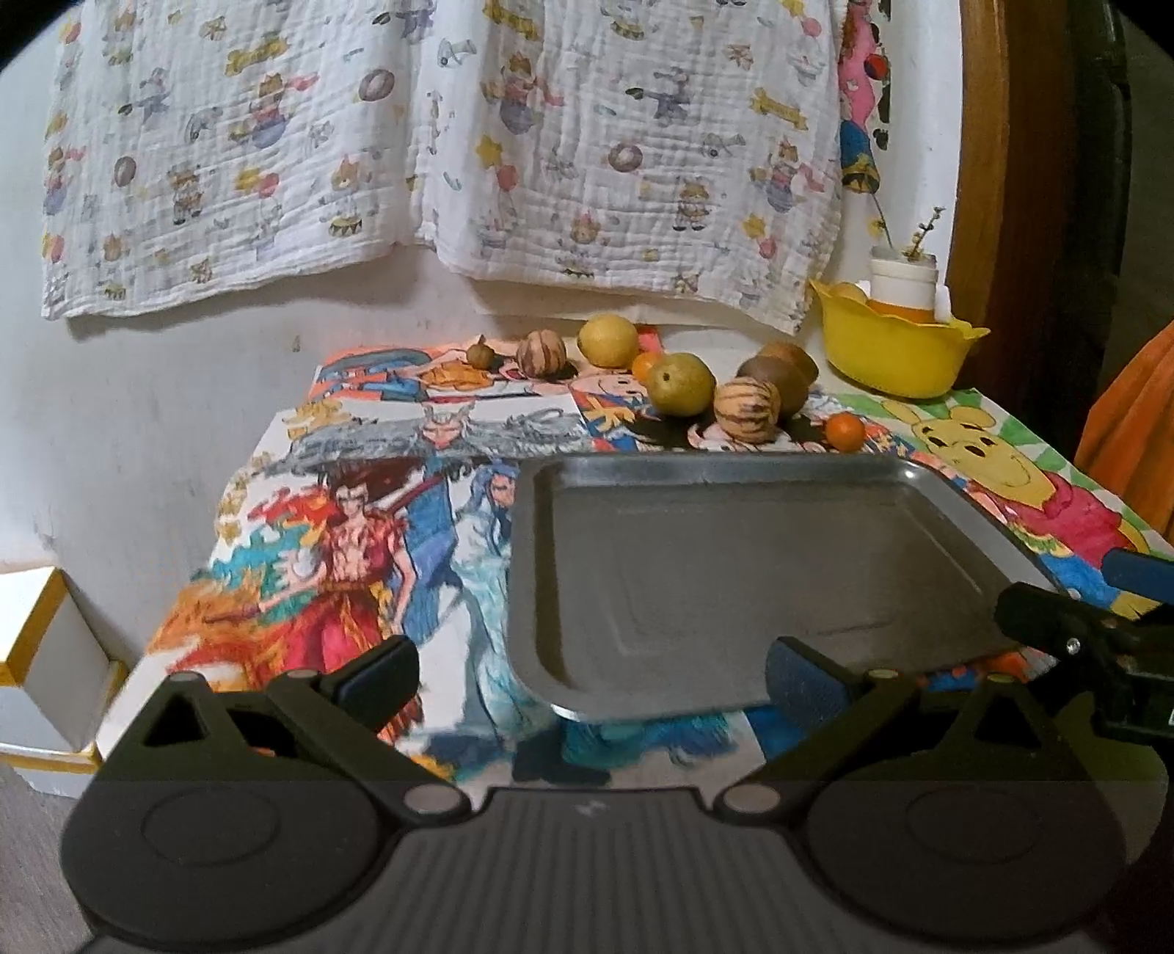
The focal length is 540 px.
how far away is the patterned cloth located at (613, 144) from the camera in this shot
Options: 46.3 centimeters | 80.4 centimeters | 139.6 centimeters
46.3 centimeters
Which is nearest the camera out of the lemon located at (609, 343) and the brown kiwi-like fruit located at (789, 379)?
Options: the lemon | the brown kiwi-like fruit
the brown kiwi-like fruit
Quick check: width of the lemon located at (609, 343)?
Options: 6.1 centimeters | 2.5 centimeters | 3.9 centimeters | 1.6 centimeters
6.1 centimeters
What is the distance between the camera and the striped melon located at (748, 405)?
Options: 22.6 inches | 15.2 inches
15.2 inches
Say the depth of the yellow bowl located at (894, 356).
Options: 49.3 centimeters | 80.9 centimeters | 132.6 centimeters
49.3 centimeters
